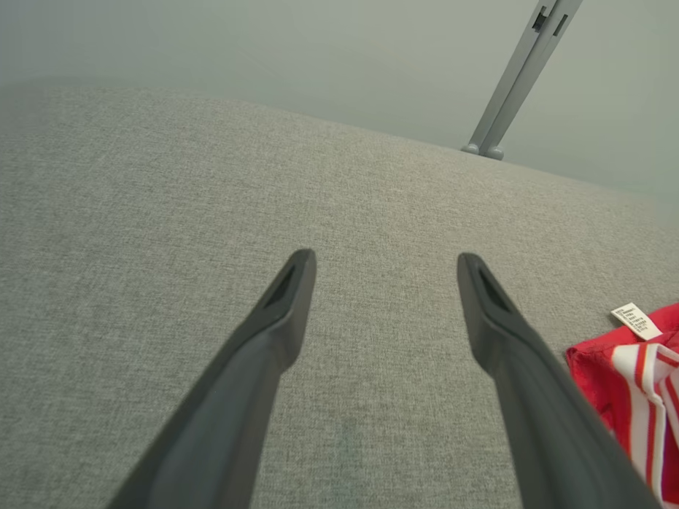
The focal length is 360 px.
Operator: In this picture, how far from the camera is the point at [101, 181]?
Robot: about 23.5 centimeters
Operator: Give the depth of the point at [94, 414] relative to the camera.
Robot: about 15.1 centimeters
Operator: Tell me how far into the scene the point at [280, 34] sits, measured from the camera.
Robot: about 51.6 centimeters
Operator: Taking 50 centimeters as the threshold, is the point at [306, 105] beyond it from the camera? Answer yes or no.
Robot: yes
